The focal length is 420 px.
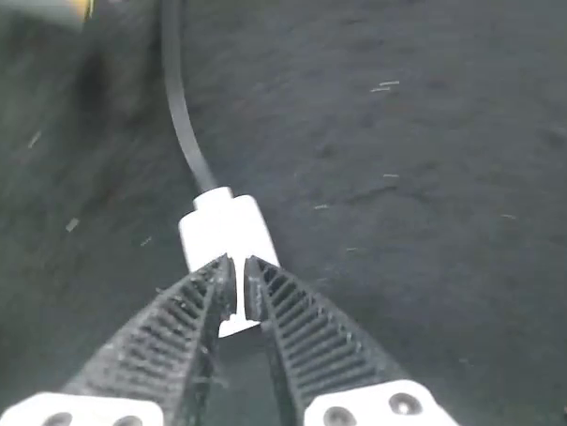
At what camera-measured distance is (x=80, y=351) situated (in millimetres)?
170

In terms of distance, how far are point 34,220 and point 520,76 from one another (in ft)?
0.74

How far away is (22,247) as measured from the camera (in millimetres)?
174

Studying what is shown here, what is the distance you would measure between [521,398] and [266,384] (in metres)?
0.11

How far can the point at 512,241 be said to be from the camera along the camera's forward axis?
0.623 ft

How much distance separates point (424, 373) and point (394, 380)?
0.10 metres

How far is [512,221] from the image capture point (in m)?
0.19

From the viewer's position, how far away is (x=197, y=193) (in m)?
0.18

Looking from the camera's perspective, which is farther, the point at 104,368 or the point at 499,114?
the point at 499,114

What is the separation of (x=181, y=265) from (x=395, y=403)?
0.385ft

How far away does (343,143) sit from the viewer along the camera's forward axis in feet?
0.62

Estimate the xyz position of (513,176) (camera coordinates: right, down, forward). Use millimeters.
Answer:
(103, -16, 194)

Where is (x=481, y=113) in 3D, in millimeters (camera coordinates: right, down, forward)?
(91, -46, 198)

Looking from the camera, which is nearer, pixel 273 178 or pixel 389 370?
pixel 389 370

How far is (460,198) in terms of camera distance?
191 millimetres

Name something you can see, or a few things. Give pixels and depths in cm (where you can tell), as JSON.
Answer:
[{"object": "black cord", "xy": [178, 115]}, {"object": "white connector", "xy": [228, 232], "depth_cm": 16.1}]

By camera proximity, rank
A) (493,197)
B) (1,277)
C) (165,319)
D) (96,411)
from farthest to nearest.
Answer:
(493,197), (1,277), (165,319), (96,411)

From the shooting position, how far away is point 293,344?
9.6 centimetres
